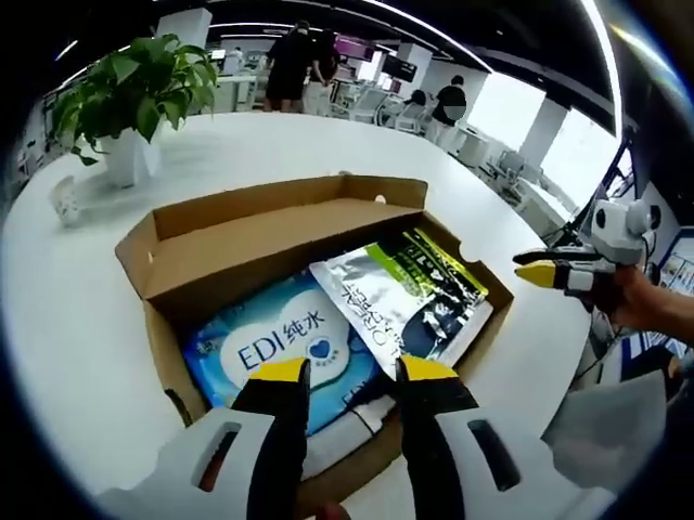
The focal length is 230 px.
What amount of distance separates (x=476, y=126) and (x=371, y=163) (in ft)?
18.321

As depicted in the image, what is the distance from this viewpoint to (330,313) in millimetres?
179

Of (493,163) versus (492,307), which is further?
(493,163)

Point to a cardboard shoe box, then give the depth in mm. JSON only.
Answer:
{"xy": [325, 233], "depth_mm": 189}

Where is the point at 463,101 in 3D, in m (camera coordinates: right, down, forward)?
(1.771, -2.574, 2.793)

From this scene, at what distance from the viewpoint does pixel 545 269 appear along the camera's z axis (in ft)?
0.598

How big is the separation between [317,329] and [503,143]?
18.158 feet

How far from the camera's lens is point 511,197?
3440mm

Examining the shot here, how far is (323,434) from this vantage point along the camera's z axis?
5.09 inches

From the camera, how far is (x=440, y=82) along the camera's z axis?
4.542m

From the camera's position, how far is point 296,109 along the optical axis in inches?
90.02

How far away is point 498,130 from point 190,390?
5935mm

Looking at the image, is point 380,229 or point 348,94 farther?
point 348,94

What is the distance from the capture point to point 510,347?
0.268 m

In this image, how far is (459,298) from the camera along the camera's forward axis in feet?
0.683

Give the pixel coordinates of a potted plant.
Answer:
(136,92)

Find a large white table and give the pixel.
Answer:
[76, 325]

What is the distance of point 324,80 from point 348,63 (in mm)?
886

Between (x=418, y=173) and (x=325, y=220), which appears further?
(x=418, y=173)

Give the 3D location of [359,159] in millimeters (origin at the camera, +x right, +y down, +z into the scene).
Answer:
(11, -257, 559)
